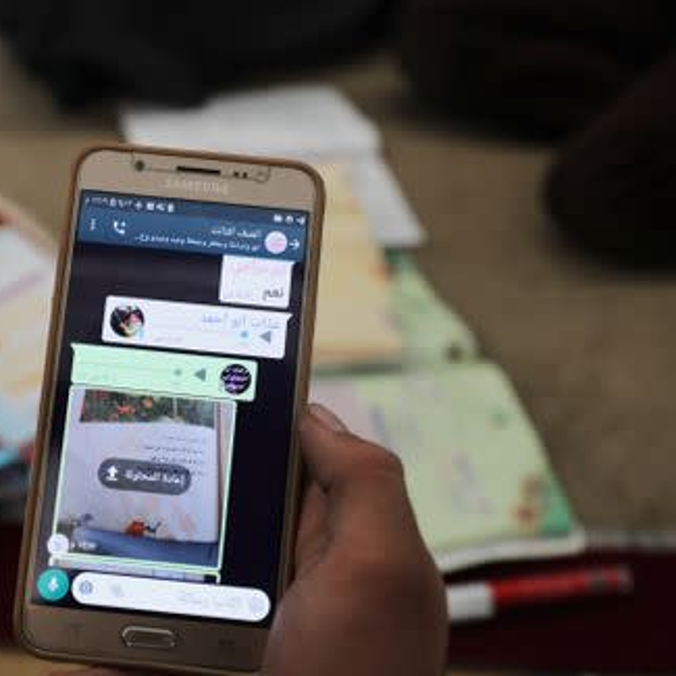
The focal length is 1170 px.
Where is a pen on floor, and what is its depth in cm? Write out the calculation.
Pixel: (535, 591)
Endpoints: (450, 604), (633, 577)
Apparent size = sqrt((633 - 450)^2 + (604 - 577)^2) = 185 px
Physical size ≈ 11.9 cm
Distance = focal length * physical size / apparent size = 1170 * 11.9 / 185 = 75.3 cm
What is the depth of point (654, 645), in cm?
74.8
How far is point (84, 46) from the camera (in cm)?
132.1
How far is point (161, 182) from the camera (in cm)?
58.7
